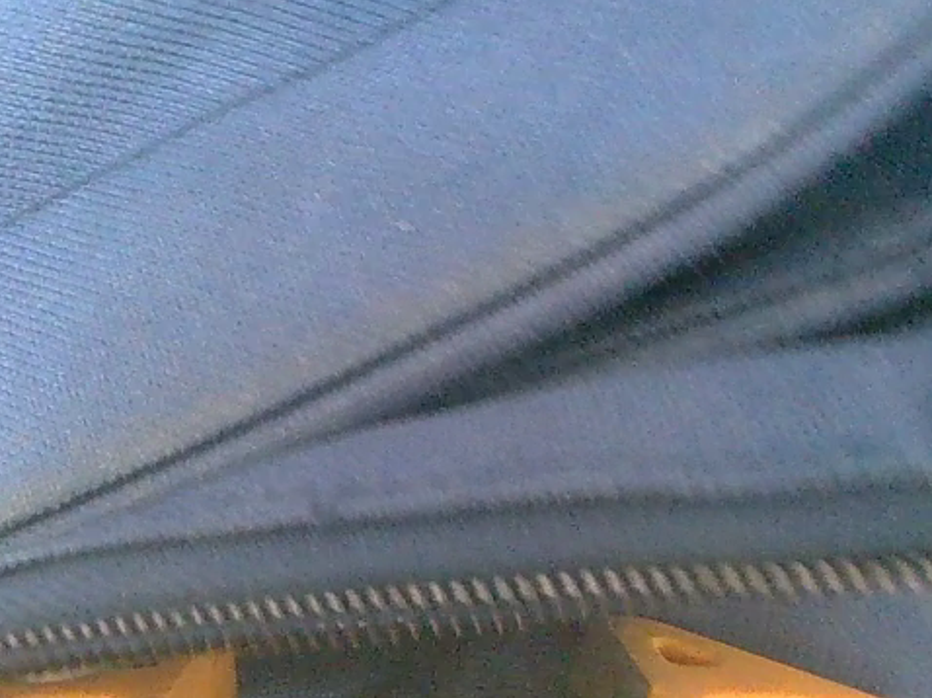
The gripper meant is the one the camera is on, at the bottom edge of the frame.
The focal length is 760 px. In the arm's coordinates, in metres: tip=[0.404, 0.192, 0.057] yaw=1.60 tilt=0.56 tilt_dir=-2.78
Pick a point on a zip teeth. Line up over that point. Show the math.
Zip teeth: pixel (388, 615)
Spot straight below the gripper: (437, 651)
Error right in the image ~ 0.002 m
Error up in the image ~ 0.013 m
Image right, in the arm's axes = (cos(yaw), sin(yaw)) = (cos(1.60), sin(1.60)) = (-0.029, 1.000)
Image up, in the arm's axes = (-sin(yaw), cos(yaw)) = (-1.000, -0.029)
Move = error right * image right + error up * image up = 0.002 * (-0.029, 1.000) + 0.013 * (-1.000, -0.029) = (-0.013, 0.002) m
Goal = tip + move = (0.404, 0.192) + (-0.013, 0.002) = (0.391, 0.194) m
Distance to move = sqrt((-0.013)**2 + 0.002**2) = 0.013 m
Lined up before moving (within 0.02 m)? 0.013 < 0.02, so yes
